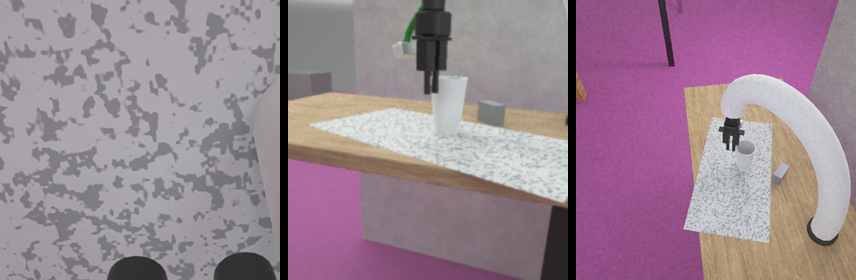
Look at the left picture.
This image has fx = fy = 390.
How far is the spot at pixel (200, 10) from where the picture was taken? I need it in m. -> The camera is 0.135 m from the spot at pixel (200, 10).
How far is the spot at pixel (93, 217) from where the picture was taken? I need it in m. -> The camera is 0.174 m from the spot at pixel (93, 217).
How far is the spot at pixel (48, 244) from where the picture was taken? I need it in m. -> The camera is 0.181 m from the spot at pixel (48, 244).
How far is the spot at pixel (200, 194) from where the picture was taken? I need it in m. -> The camera is 0.165 m from the spot at pixel (200, 194).
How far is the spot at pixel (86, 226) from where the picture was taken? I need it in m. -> The camera is 0.176 m from the spot at pixel (86, 226).
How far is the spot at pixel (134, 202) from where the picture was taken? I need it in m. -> The camera is 0.169 m from the spot at pixel (134, 202).
